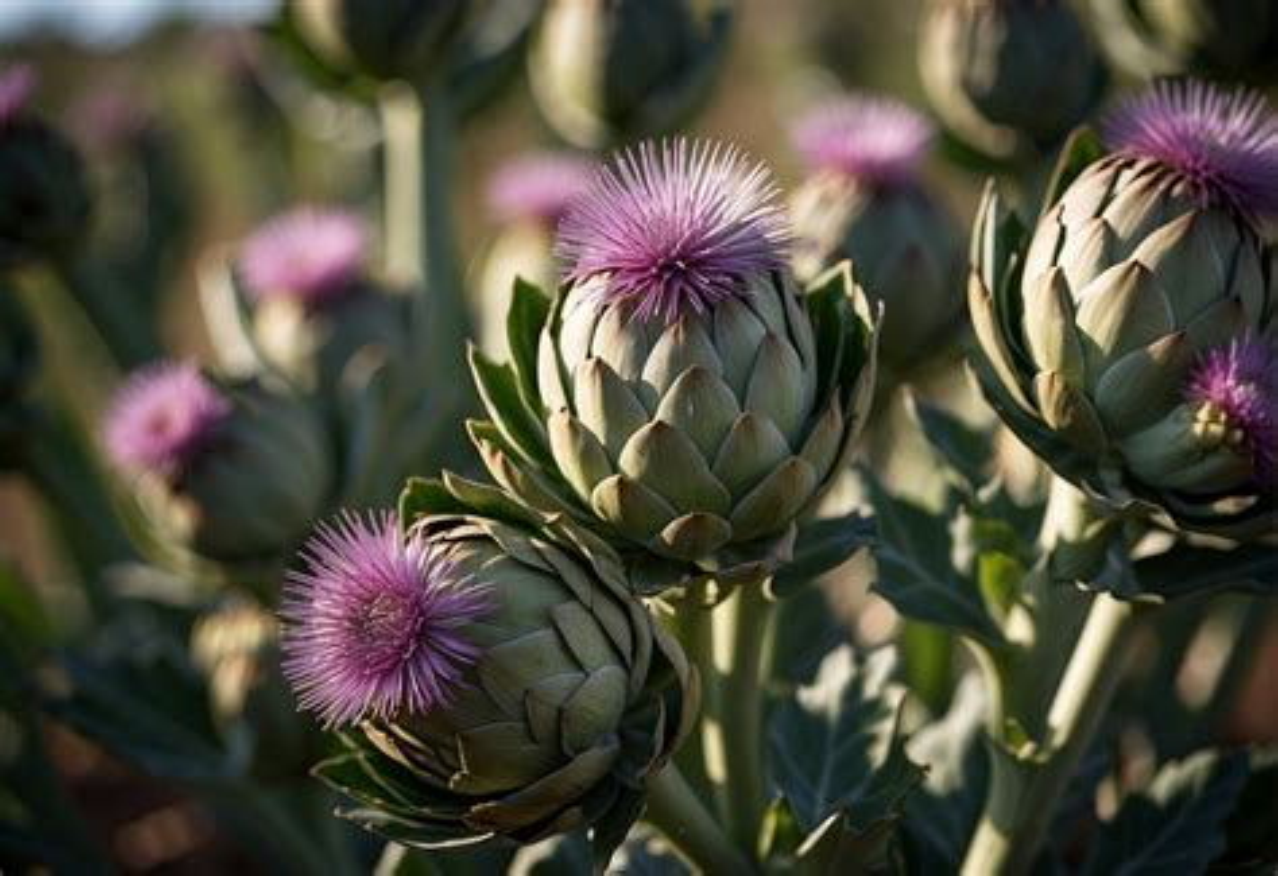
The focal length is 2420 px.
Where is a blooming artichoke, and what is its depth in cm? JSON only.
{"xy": [678, 370], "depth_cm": 75.0}
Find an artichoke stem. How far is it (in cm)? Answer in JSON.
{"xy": [1055, 747], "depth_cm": 86.4}
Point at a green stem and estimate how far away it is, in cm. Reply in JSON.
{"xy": [737, 712], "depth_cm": 86.6}
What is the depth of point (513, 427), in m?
0.80
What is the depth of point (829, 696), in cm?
93.6
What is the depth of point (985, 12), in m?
1.09
